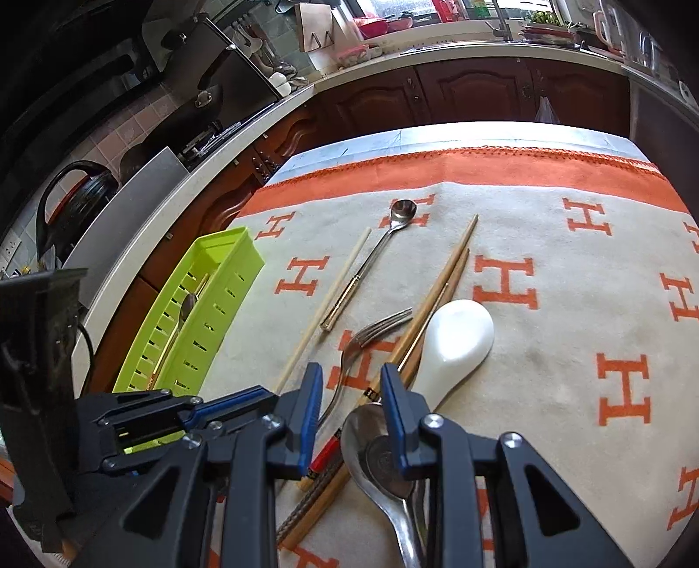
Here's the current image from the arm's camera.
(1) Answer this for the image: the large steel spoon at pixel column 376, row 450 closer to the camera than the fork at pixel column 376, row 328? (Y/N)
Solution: Y
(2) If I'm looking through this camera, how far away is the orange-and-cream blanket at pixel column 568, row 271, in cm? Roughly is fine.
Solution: The orange-and-cream blanket at pixel column 568, row 271 lies at roughly 14 centimeters from the camera.
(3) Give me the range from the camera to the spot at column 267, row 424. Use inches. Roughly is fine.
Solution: The spot at column 267, row 424 appears at a camera distance of 3 inches.
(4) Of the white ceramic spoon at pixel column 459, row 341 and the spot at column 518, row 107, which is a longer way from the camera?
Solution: Looking at the white ceramic spoon at pixel column 459, row 341 and the spot at column 518, row 107, the one further back is the spot at column 518, row 107.
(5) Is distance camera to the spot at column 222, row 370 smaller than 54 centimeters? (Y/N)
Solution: Y
